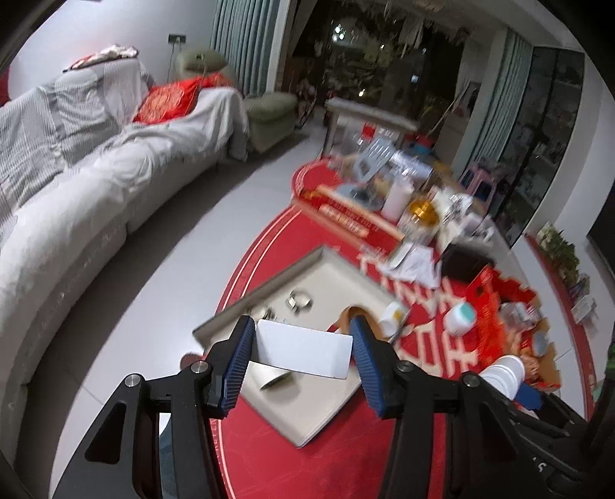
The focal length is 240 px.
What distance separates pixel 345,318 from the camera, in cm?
30.6
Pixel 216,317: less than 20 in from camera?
yes
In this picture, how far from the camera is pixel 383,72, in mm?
2690
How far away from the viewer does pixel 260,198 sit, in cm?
137.2
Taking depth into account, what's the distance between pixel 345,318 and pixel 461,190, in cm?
78.1
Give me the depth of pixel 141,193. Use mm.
743
